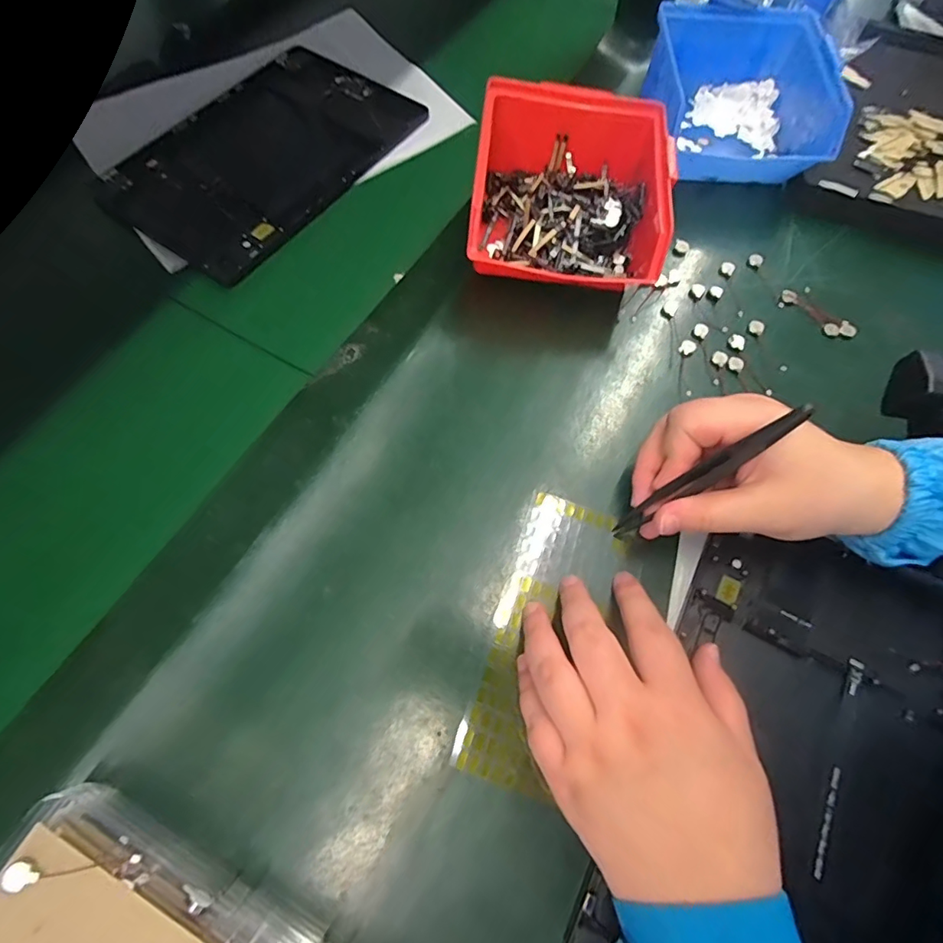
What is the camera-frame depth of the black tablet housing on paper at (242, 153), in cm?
40.0
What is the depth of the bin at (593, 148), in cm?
33.8
